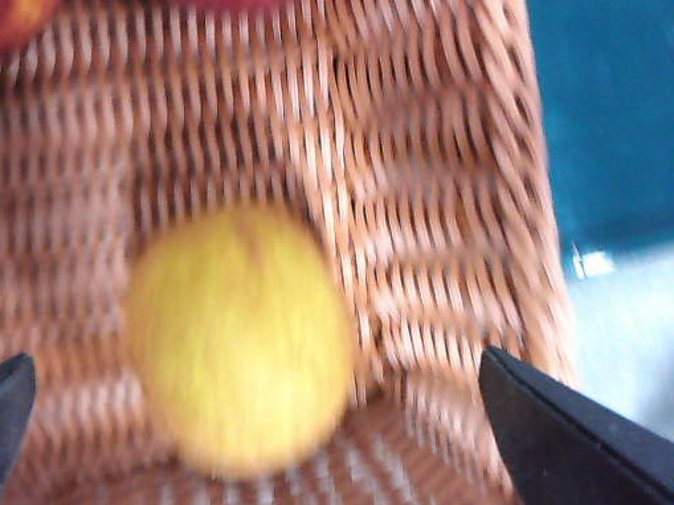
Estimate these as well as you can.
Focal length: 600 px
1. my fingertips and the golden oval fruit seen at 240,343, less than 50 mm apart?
yes
